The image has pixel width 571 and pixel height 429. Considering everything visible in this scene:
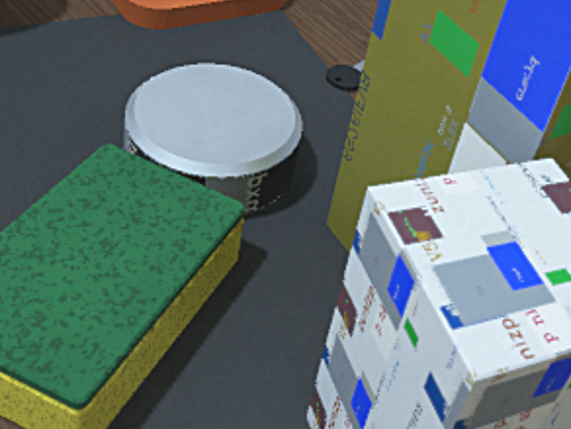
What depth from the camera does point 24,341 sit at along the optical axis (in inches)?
12.13

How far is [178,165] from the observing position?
0.383 meters

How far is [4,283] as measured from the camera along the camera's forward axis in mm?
324

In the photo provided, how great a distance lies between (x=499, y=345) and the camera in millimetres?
212

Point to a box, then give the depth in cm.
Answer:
[489, 40], 27.1 cm

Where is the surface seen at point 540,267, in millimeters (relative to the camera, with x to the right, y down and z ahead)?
(73, 16, 233)

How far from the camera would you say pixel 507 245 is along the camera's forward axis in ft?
0.778

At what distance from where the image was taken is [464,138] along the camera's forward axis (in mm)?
299

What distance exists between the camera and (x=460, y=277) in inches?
8.92

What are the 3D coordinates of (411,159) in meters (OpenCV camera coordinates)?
(0.051, -0.022, 0.333)

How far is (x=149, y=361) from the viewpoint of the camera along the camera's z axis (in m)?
0.338
